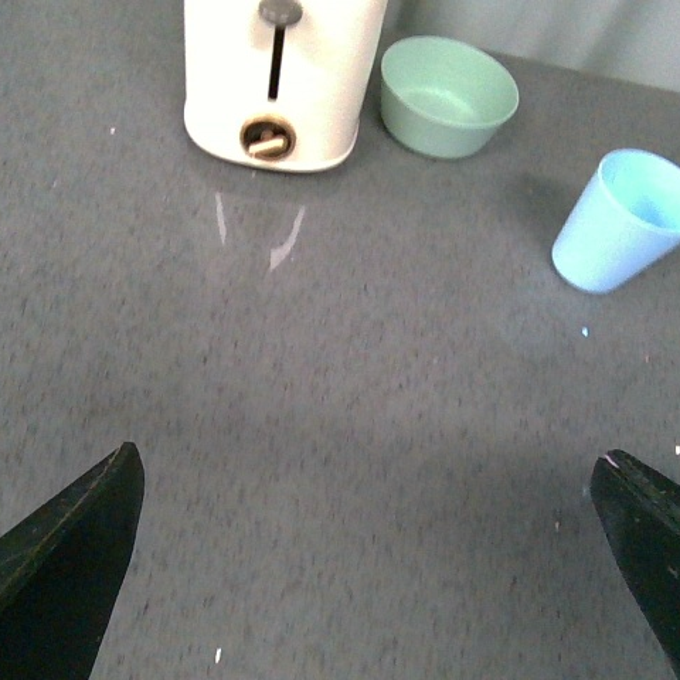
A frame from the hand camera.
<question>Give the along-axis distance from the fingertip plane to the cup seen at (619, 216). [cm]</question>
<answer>27.6 centimetres</answer>
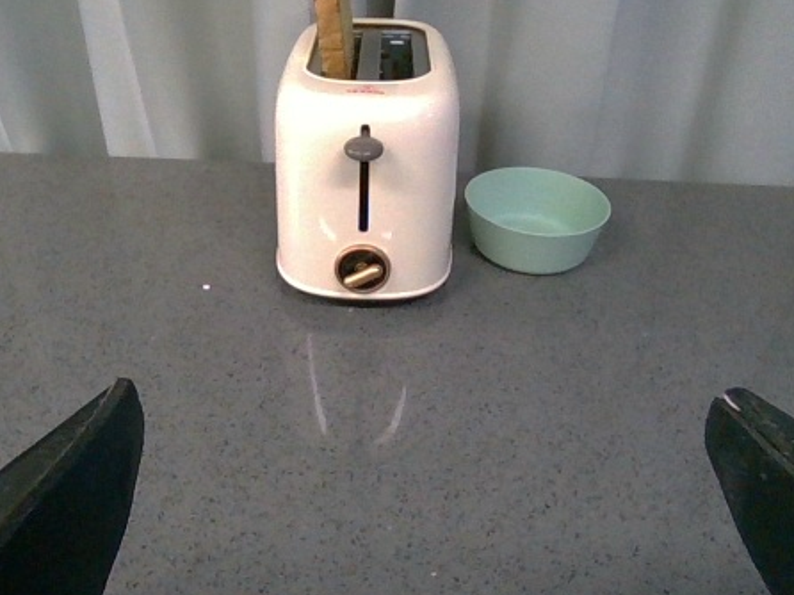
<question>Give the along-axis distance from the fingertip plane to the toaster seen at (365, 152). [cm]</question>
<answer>33.2 centimetres</answer>
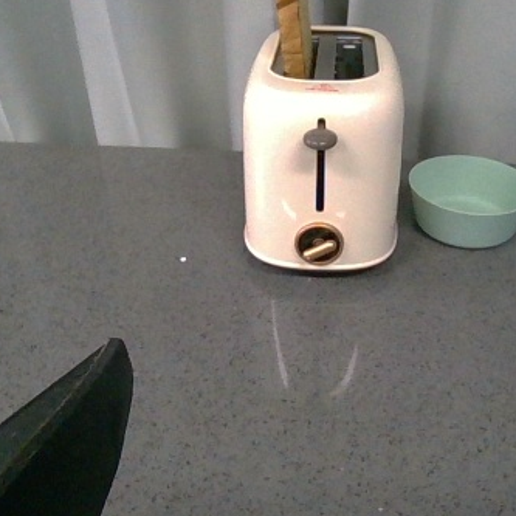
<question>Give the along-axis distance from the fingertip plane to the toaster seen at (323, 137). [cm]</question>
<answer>34.1 centimetres</answer>
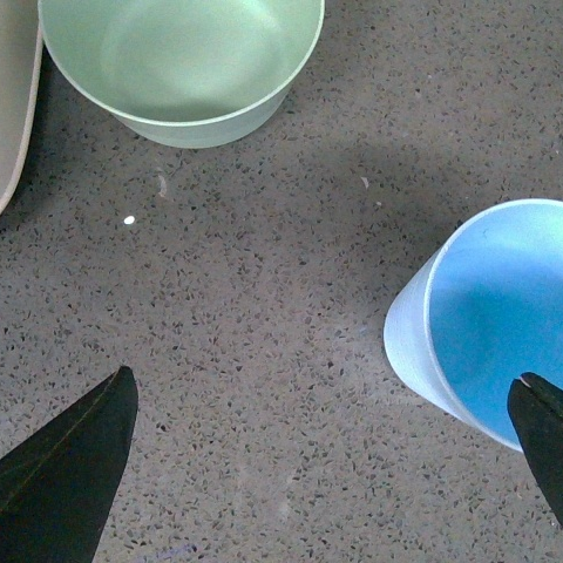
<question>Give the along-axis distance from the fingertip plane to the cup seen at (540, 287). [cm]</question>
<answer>7.8 centimetres</answer>
